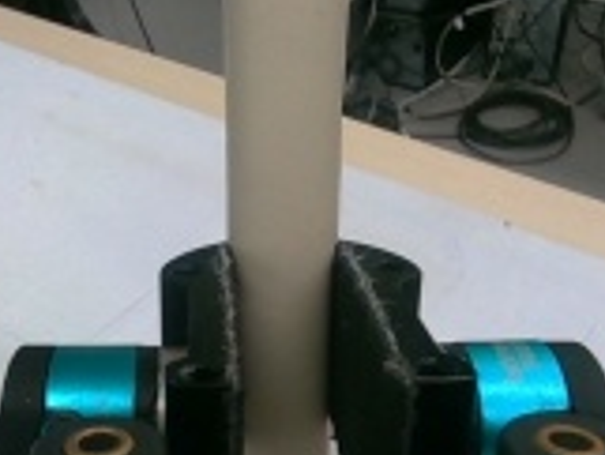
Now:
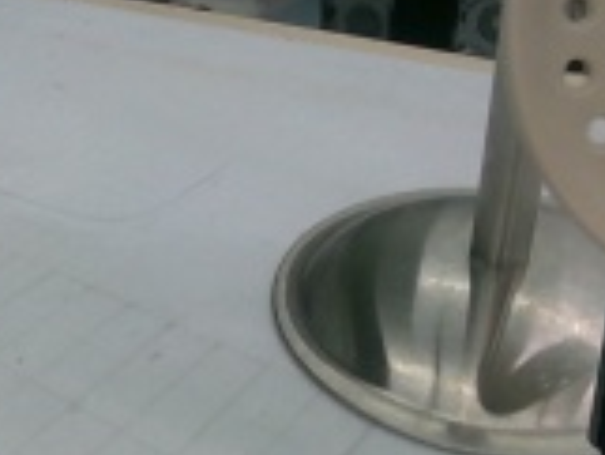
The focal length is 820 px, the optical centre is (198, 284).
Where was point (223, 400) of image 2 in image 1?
out of view
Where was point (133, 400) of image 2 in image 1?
out of view
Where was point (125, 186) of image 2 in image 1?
[70, 311]
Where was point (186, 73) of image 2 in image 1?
[143, 172]
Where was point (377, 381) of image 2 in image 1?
out of view
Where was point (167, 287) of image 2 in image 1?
hidden
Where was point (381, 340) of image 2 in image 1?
out of view
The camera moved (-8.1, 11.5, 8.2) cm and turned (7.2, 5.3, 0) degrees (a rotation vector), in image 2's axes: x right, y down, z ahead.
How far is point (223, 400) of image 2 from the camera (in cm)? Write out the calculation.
In image 1: out of view, so can't triangulate
Depth by eye ~ 24.2 cm
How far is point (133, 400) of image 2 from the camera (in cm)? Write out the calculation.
In image 1: out of view, so can't triangulate
Depth by eye ~ 24.5 cm
